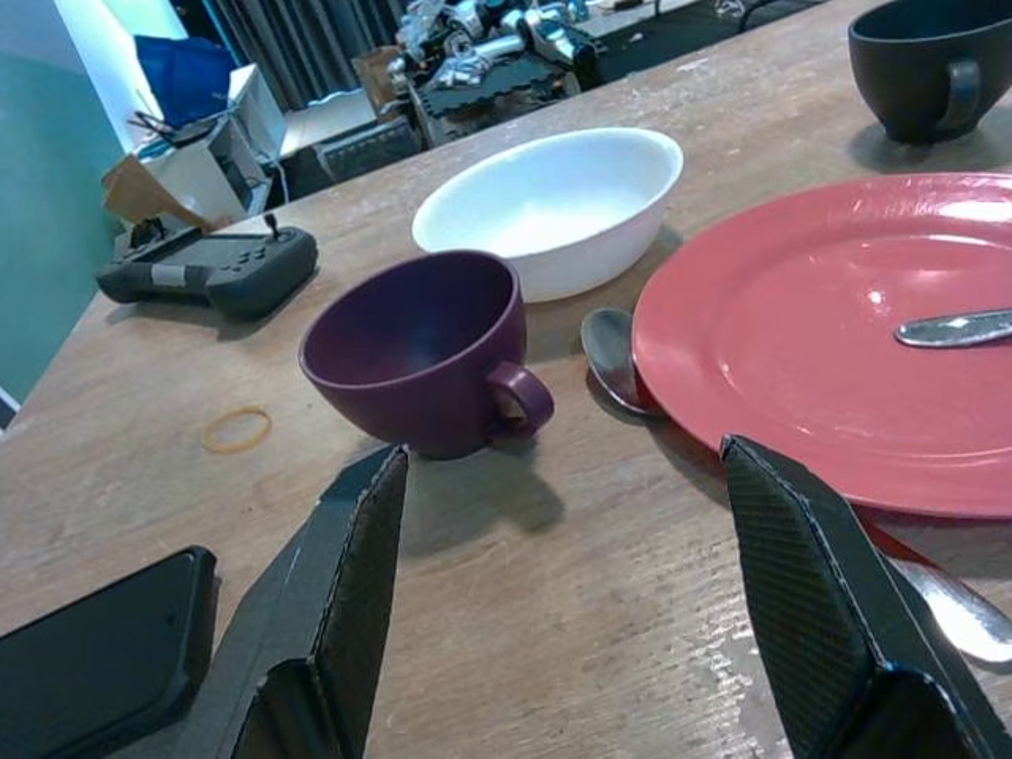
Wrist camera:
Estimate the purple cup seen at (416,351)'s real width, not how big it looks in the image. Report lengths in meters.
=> 0.082 meters
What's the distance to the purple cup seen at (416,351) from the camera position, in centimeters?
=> 31.4 centimeters
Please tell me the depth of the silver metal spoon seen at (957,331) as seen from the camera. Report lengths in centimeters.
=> 24.6 centimeters
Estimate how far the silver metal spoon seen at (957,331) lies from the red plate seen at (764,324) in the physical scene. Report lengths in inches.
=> 2.8 inches
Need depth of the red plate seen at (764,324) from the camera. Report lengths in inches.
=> 11.2 inches
